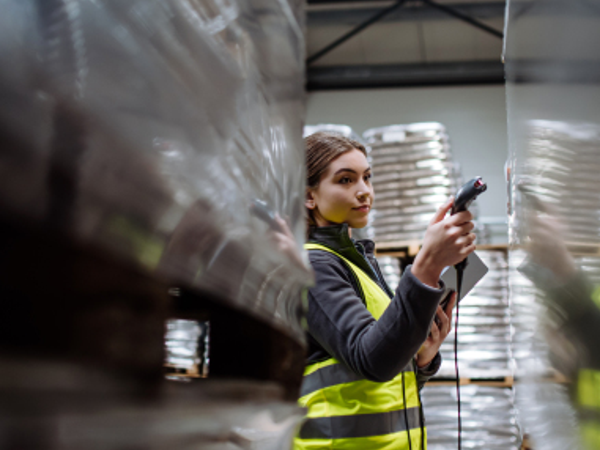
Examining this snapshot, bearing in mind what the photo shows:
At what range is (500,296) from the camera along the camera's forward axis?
4017mm

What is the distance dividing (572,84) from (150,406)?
430mm

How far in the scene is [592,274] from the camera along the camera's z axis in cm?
46

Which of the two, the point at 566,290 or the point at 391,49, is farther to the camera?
the point at 391,49

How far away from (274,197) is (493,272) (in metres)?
3.73

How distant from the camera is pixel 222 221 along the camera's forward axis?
0.39 meters

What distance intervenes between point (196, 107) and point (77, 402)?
169 mm

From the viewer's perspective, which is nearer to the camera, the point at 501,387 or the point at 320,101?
the point at 501,387

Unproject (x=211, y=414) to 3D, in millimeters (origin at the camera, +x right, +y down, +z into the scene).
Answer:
(-54, 117, 406)

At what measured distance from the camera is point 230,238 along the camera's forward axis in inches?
16.1

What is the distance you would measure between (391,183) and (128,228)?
381 cm

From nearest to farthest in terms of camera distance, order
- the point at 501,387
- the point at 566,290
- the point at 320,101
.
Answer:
1. the point at 566,290
2. the point at 501,387
3. the point at 320,101

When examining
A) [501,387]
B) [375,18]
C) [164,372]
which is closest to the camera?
[164,372]

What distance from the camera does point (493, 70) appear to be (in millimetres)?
6756

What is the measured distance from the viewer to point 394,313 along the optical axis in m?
1.13

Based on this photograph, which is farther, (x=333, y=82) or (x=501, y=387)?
(x=333, y=82)

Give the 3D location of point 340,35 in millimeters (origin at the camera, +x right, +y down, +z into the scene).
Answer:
(417, -1926, 6723)

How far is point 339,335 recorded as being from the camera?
3.95 ft

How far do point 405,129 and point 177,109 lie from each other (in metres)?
3.78

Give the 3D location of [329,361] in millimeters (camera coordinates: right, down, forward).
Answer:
(59, 267, 1288)

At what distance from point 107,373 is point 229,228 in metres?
0.15

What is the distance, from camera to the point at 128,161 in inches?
10.7

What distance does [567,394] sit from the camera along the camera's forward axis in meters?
0.59
